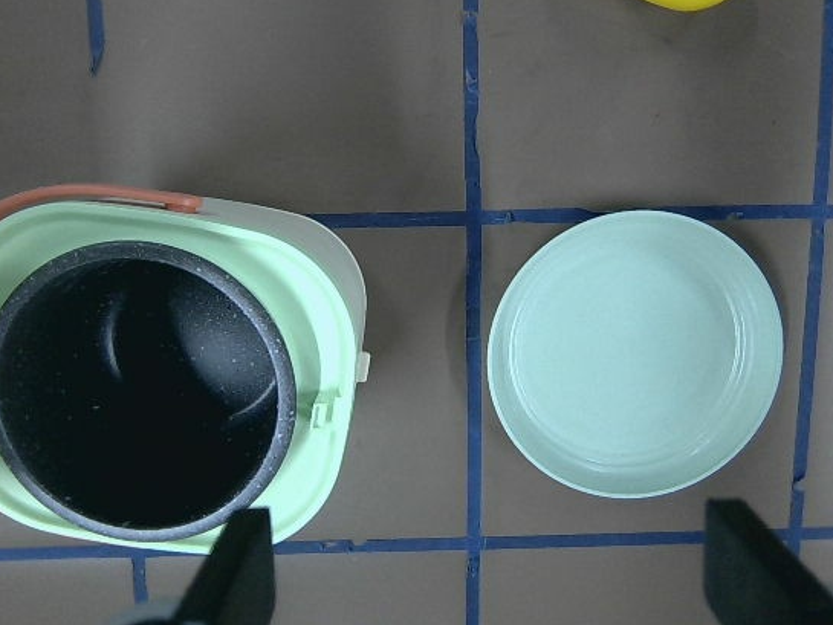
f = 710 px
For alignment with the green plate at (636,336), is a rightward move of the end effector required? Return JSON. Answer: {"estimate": true}
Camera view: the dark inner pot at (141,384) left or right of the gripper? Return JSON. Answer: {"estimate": "left"}
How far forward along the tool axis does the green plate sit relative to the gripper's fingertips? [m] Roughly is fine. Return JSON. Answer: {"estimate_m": 0.33}
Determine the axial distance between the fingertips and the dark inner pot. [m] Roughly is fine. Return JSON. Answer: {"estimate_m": 0.27}
